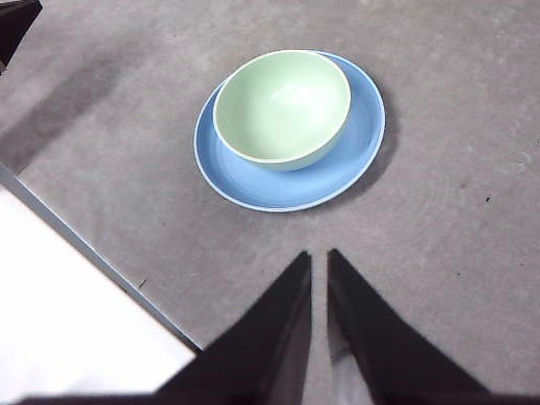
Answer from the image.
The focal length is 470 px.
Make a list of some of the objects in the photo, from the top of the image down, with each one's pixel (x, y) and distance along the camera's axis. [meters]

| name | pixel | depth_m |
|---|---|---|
| light green bowl | [284, 109] | 0.505 |
| blue plate | [246, 184] | 0.469 |

